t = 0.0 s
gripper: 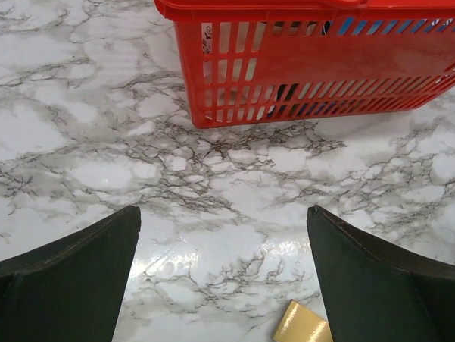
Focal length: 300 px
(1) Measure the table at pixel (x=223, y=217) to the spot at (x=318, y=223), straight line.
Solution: 266 mm
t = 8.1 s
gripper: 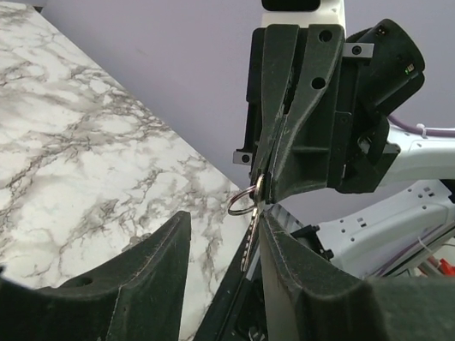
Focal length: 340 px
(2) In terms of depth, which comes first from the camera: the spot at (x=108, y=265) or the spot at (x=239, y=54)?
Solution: the spot at (x=108, y=265)
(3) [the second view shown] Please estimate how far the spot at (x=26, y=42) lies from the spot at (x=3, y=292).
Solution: 780 mm
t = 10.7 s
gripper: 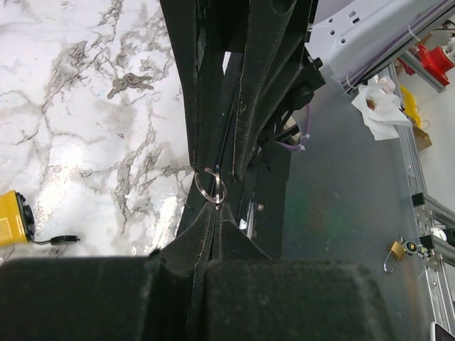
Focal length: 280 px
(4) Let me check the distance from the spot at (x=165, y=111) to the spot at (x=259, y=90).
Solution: 317 mm
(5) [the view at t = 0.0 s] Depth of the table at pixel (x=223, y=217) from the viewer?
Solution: 389 mm
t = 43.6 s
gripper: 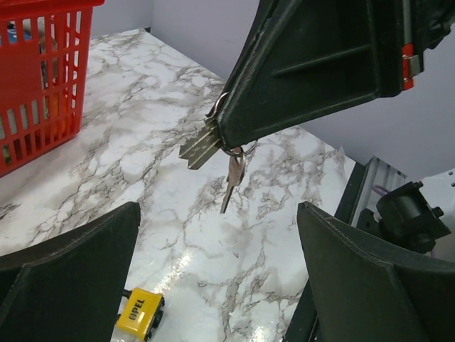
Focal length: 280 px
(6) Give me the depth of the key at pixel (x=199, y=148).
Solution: 114 mm
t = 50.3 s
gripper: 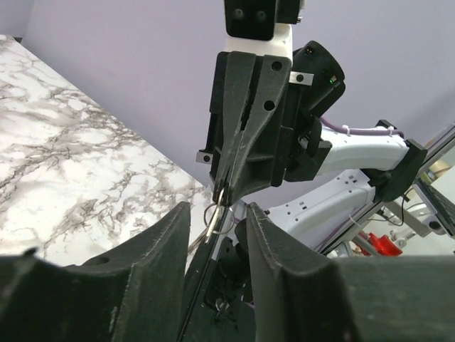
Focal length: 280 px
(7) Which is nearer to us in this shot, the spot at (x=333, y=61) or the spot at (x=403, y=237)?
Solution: the spot at (x=333, y=61)
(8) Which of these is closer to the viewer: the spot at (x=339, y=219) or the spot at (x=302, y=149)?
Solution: the spot at (x=302, y=149)
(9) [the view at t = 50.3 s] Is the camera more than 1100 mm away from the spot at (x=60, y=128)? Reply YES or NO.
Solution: NO
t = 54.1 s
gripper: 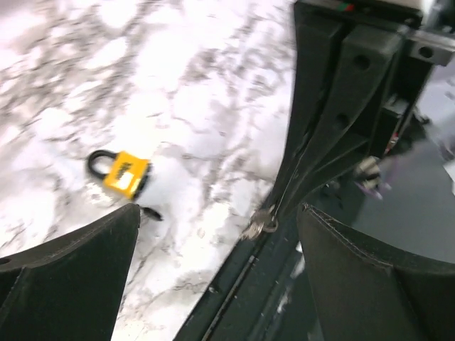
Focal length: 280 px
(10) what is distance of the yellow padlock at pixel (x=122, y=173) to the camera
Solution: 301 mm
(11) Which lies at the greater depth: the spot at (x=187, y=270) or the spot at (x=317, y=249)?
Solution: the spot at (x=187, y=270)
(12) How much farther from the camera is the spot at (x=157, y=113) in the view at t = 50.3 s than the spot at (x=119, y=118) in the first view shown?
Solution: 345 mm
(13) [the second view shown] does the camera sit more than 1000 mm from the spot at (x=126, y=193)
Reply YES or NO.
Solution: NO
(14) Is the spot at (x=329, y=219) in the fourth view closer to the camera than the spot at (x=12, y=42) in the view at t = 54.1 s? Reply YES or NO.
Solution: YES
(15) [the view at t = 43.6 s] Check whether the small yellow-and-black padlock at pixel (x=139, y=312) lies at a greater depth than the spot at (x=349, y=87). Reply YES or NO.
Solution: YES
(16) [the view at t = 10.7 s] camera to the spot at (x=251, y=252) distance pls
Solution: 81 mm
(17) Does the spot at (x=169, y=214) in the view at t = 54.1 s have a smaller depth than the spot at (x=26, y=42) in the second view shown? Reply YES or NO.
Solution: YES
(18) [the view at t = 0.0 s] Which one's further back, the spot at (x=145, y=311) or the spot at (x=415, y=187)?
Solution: the spot at (x=415, y=187)
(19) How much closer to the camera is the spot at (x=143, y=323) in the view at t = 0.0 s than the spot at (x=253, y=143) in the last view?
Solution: 97 mm
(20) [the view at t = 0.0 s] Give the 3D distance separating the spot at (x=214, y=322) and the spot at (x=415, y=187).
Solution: 349 mm
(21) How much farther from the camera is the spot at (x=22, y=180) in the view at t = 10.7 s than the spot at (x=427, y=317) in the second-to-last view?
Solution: 252 mm
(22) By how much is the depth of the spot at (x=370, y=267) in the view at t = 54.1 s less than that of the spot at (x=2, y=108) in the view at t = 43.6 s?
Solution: 239 mm
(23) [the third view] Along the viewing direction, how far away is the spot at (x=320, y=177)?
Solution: 530 mm
